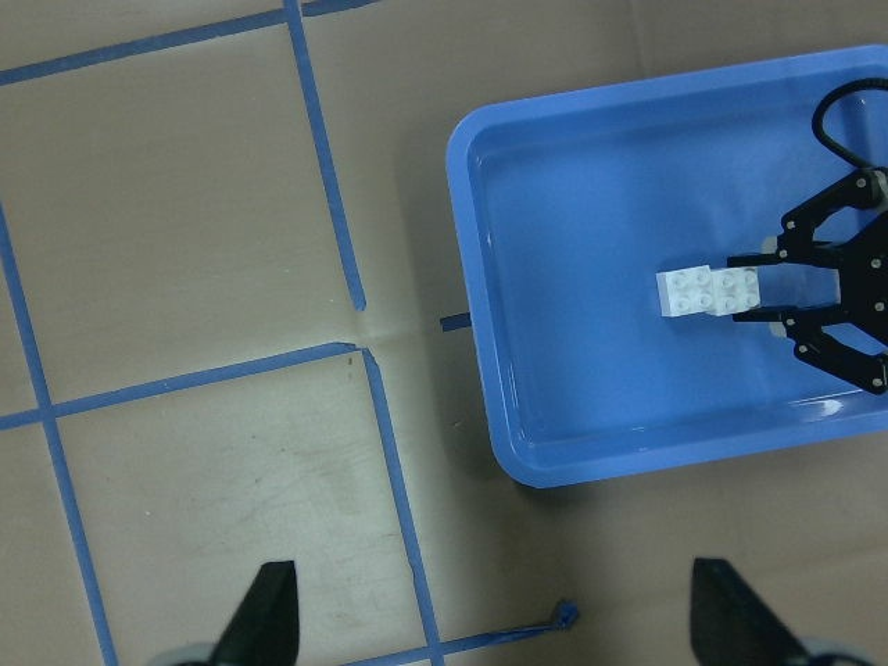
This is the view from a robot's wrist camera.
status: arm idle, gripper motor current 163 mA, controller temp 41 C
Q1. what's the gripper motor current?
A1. 163 mA

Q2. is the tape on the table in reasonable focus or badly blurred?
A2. reasonable focus

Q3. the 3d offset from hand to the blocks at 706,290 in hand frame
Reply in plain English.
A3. Getting the fingertips onto the blocks at 706,290 requires moving 16.7 cm to the right, 5.6 cm up and 30.1 cm forward.

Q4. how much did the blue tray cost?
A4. can't tell from a photo

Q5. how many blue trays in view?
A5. one

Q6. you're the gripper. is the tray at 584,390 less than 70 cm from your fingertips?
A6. yes

